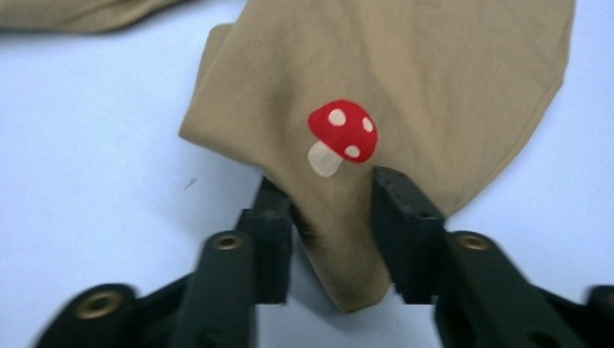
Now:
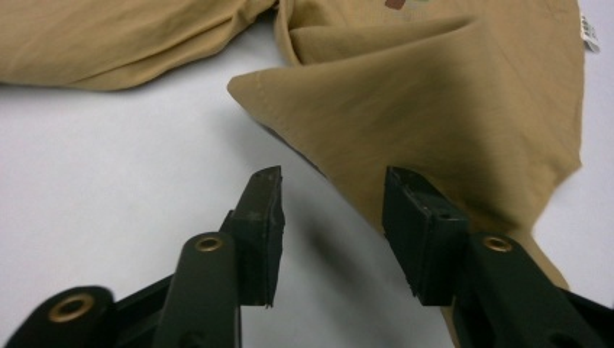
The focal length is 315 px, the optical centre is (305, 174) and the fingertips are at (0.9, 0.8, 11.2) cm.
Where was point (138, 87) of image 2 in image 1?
[124, 28]
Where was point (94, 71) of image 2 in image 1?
[79, 10]
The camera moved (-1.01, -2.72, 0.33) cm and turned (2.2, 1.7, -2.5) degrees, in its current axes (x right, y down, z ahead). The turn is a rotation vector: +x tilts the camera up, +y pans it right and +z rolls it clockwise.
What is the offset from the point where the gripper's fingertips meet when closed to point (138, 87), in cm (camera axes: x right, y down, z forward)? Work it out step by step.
In image 1: (124, 28)
Lens distortion: small
Corrected for the turn = (124, 28) rotated by (-2.2, -1.7, 2.5) degrees = (121, 32)
Shift in y = 32 - 87 = -55 px
Pixels from centre = 32 - 174 = -142 px
Depth = (focal length * move down - pixels from centre * move ahead) / shift = (315 * (-2.72) - (-142) * 0.33) / (-55) = (-856.8 - (-46.86)) / (-55) = -809.94 / (-55) = 14.7 cm
Right of the camera = (x - centre x) * depth / focal length = (138 - 305) * 14.7 / 315 = -7.8 cm
Down from the camera = (y - centre y) * depth / focal length = (87 - 174) * 14.7 / 315 = -4.1 cm
Offset = (right, down, depth) - fingertips = (-7.8, -4.1, 14.7) - (0.9, 0.8, 11.2) = (-8.7, -4.9, 3.5) cm
Between the fingers? no
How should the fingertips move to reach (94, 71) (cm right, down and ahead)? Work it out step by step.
In image 1: (79, 10)
Lens distortion: small
Corrected for the turn = (79, 10) rotated by (-2.2, -1.7, 2.5) degrees = (76, 12)
Shift in y = 12 - 71 = -59 px
Pixels from centre = 12 - 174 = -162 px
Depth = (focal length * move down - pixels from centre * move ahead) / shift = (315 * (-2.72) - (-162) * 0.33) / (-59) = (-856.8 - (-53.46)) / (-59) = -803.34 / (-59) = 13.6 cm
Right of the camera = (x - centre x) * depth / focal length = (94 - 305) * 13.6 / 315 = -9.1 cm
Down from the camera = (y - centre y) * depth / focal length = (71 - 174) * 13.6 / 315 = -4.4 cm
Offset = (right, down, depth) - fingertips = (-9.1, -4.4, 13.6) - (0.9, 0.8, 11.2) = (-10.0, -5.2, 2.4) cm
Between the fingers? no
